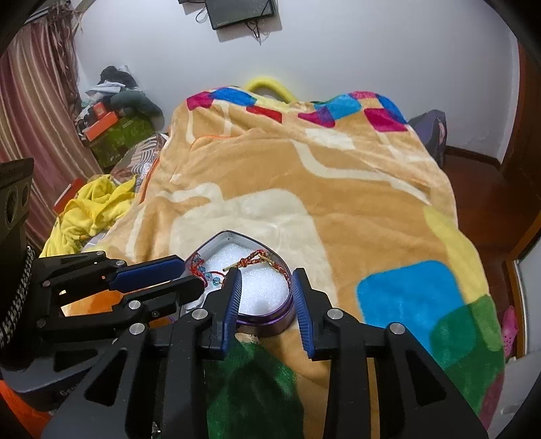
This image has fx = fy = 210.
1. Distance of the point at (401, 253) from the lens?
15.9 centimeters
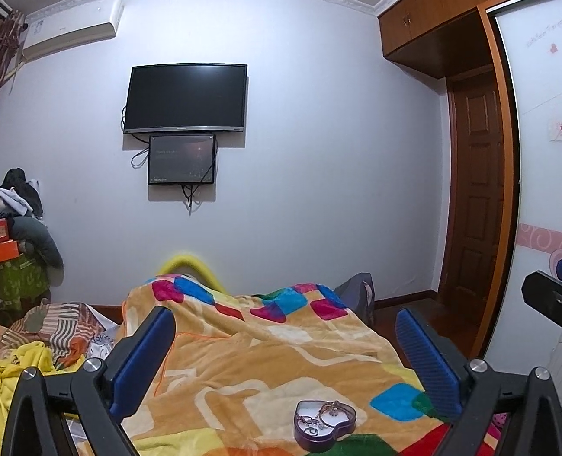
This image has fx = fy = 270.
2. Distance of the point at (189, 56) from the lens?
134.6 centimeters
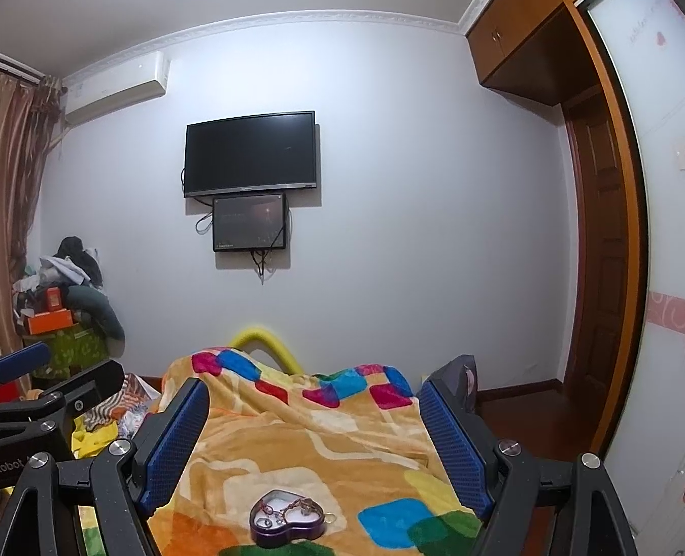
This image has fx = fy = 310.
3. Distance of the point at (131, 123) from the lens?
148.7 centimeters
